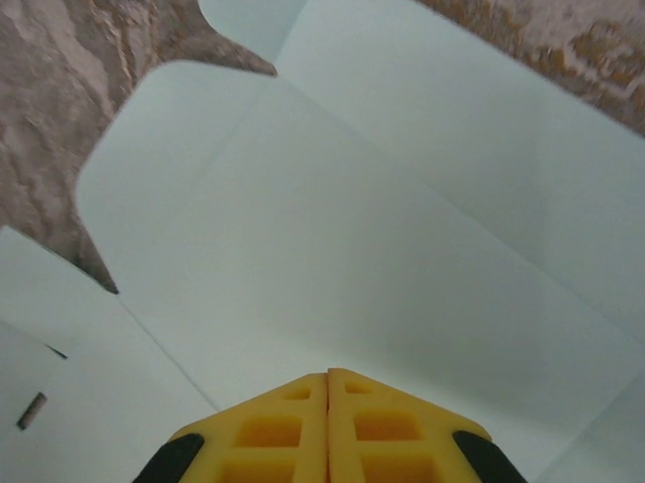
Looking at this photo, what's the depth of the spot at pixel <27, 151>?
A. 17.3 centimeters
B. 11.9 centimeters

A

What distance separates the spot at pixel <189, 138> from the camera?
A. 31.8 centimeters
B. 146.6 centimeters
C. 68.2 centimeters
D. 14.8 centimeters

D

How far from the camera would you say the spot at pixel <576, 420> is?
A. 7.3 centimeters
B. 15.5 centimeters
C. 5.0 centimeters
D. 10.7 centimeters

D

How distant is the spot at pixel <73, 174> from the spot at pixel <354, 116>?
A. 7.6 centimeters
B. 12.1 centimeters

B

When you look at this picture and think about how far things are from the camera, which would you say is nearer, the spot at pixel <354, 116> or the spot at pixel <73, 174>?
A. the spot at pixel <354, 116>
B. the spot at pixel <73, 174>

A

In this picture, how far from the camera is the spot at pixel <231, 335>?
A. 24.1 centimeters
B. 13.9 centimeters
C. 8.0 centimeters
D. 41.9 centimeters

B

